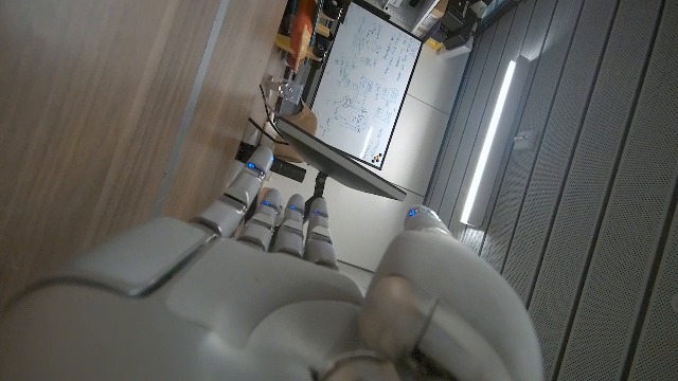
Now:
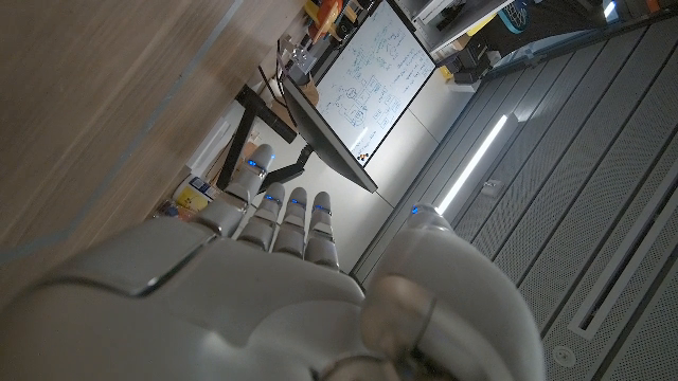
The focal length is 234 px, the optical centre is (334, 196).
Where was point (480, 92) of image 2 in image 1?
[476, 48]
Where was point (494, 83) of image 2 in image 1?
[487, 33]
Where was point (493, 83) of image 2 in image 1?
[486, 33]
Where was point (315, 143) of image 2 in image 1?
[325, 168]
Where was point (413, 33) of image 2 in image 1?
[389, 20]
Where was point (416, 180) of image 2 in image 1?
[439, 160]
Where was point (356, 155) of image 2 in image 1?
[369, 159]
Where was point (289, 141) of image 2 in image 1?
[301, 180]
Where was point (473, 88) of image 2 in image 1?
[467, 47]
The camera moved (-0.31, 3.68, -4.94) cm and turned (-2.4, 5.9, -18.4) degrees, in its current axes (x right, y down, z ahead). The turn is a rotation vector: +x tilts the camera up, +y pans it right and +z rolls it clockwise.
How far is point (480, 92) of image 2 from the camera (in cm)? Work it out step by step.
Match in image 1: (476, 48)
Lens distortion: small, but non-square pixels can throw off triangulation
Depth ≈ 265.6 cm
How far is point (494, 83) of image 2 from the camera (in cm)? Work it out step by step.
Match in image 1: (487, 33)
Lens distortion: small, but non-square pixels can throw off triangulation
Depth ≈ 257.3 cm
